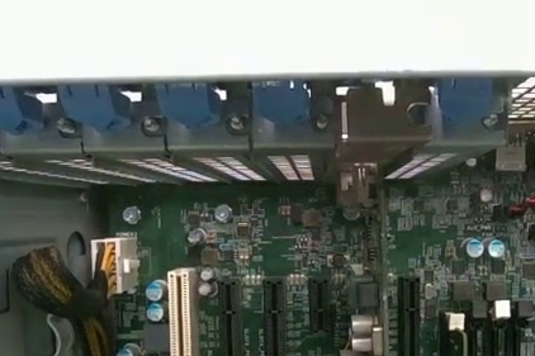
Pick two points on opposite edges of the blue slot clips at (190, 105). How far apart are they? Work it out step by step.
Real size ≈ 1.3 cm
Opposite edges: (159, 105), (219, 105)
Apparent size = 219 − 159 = 60 px
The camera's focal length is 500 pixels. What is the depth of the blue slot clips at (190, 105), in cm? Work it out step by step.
Depth = focal length × real size / apparent size = 500 × 1.3 / 60 = 10.8 cm
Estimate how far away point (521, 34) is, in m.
0.080
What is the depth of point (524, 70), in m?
0.081
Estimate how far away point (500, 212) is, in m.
0.230
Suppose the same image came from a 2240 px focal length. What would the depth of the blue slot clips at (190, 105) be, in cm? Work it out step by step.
Depth = focal length × real size / apparent size = 2240 × 1.3 / 60 = 48.5 cm
